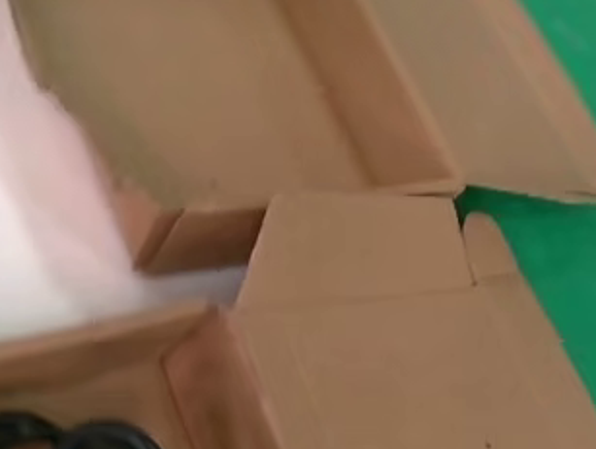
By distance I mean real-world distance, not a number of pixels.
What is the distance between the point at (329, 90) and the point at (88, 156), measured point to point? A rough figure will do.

Roughly 17 cm.

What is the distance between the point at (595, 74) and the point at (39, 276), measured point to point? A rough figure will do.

Roughly 48 cm.

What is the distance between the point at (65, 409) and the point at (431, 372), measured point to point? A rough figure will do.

Roughly 17 cm.

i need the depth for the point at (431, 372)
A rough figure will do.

Estimated at 35 cm.

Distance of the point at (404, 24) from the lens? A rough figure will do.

That's 49 cm.

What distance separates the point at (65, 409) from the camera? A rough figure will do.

Looks like 29 cm.

